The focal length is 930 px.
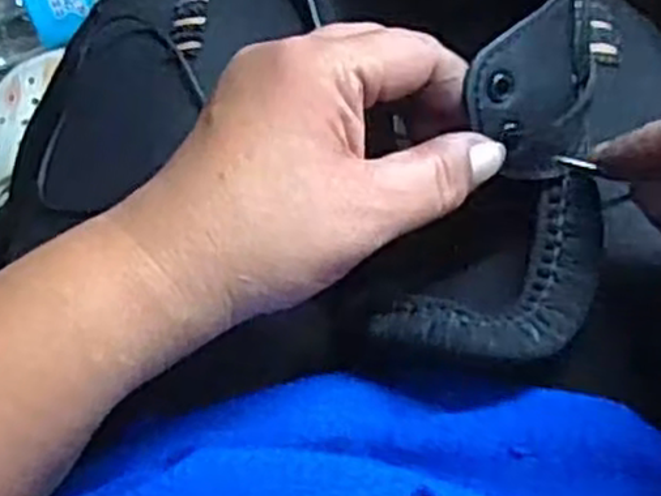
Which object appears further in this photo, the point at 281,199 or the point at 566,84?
the point at 566,84

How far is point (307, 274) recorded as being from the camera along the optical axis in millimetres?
263

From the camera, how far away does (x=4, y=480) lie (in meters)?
0.240

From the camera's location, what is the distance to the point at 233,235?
0.252 m

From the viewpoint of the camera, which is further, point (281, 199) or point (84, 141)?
point (84, 141)

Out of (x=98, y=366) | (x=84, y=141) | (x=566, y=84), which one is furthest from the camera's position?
(x=84, y=141)

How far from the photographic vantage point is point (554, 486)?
0.306 metres

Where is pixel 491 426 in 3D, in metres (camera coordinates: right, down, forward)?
(0.050, 0.055, 0.307)

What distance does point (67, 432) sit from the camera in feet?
0.813

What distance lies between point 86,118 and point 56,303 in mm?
131

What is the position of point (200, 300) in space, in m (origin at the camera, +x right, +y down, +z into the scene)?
(-0.036, 0.014, 0.253)

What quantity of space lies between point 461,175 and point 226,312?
84 mm

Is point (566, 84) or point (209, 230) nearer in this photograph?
point (209, 230)

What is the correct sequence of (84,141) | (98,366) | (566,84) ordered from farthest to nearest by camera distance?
(84,141) > (566,84) > (98,366)

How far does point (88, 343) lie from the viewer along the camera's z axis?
0.804ft

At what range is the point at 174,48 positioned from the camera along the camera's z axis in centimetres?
33.9

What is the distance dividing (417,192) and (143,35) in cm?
13.8

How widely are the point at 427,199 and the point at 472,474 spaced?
89 mm

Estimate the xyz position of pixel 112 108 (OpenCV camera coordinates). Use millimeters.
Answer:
(-84, -54, 350)

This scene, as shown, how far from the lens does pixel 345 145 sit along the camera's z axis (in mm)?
268

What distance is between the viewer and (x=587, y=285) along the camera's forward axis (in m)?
0.315

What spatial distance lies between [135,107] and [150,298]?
12.2 cm
